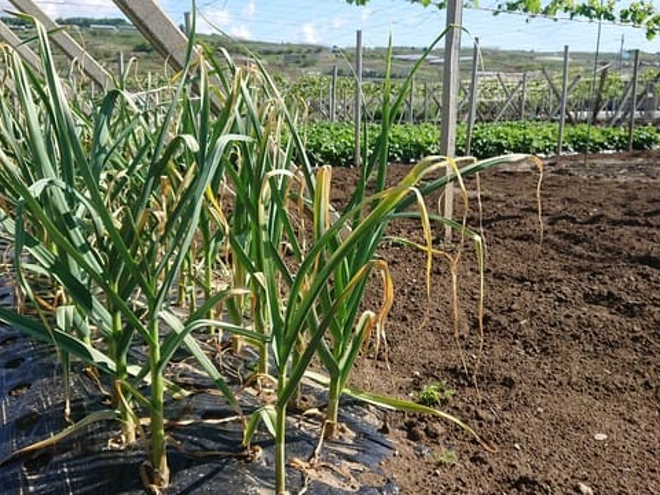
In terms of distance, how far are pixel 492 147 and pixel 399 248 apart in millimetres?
7113

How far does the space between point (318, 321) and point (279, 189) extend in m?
0.30

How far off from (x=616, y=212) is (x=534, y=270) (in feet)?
5.70

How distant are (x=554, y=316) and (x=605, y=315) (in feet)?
0.67

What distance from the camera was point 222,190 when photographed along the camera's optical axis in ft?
4.76

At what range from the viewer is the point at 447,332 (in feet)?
7.38

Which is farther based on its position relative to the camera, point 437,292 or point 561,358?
point 437,292

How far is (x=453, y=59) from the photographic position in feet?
10.9

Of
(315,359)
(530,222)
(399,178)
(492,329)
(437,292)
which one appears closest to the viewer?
(315,359)

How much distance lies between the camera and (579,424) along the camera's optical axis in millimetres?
1637

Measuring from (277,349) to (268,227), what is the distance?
0.96ft

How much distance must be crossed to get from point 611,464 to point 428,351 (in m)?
0.71

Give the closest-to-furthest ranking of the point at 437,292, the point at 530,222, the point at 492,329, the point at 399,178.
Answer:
the point at 492,329 < the point at 437,292 < the point at 530,222 < the point at 399,178

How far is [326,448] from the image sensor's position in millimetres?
1321

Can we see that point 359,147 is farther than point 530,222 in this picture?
Yes

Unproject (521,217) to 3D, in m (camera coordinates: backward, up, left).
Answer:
(-4.29, 0.20, -1.32)

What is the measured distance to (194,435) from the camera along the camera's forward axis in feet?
4.28

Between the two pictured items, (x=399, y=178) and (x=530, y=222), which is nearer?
(x=530, y=222)

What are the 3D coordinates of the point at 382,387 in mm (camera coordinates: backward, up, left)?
(-1783, -401, -152)

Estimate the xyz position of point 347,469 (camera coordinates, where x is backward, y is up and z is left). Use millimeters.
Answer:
(-1278, -459, -35)

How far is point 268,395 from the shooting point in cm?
150

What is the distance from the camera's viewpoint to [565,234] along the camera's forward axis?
12.3 feet

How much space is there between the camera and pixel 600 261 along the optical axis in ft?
10.3
